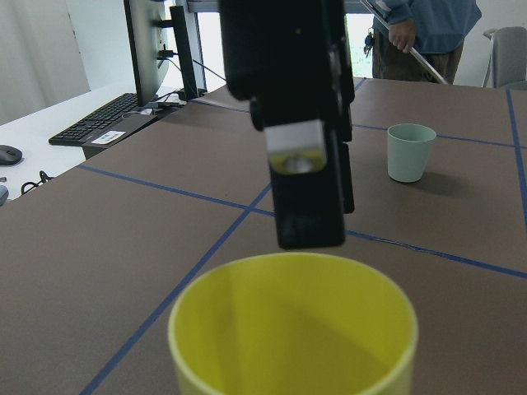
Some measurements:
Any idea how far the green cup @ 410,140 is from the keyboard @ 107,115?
Taking depth into account, the green cup @ 410,140 and the keyboard @ 107,115 are 97.7 cm apart.
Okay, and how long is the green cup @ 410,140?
Measured along its longest side, the green cup @ 410,140 is about 10.3 cm.
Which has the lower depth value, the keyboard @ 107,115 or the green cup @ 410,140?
Out of the keyboard @ 107,115 and the green cup @ 410,140, closest to the camera is the green cup.
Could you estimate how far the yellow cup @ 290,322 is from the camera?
The z-distance from the camera to the yellow cup @ 290,322 is 13.5 cm.
